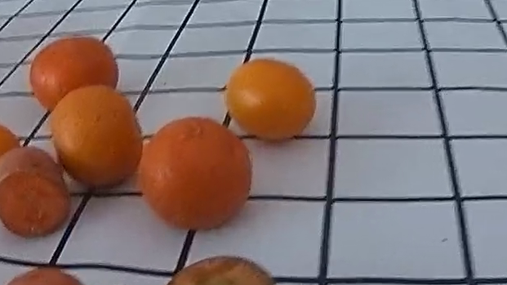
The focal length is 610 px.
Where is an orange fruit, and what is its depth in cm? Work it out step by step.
Position in the image: (195, 170)
Edges: (139, 173), (251, 173)
Apparent size = 251 − 139 = 112 px
True size ≈ 3.8 cm
Distance = focal length × true size / apparent size = 610 × 3.8 / 112 = 20.7 cm
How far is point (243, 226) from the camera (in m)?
0.21
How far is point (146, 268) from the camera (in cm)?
20.1
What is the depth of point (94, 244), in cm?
21.3
